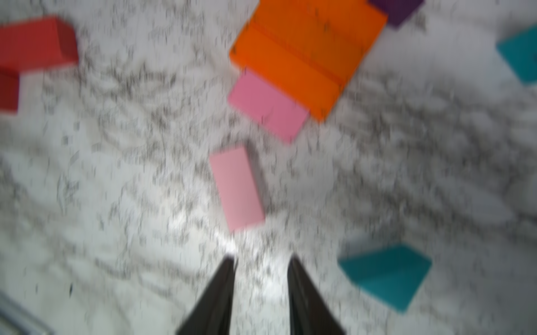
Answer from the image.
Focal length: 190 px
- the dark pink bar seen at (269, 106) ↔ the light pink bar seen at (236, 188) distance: 6 cm
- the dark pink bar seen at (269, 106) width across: 3 cm
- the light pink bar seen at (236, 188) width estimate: 3 cm
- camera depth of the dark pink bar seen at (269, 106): 15 cm
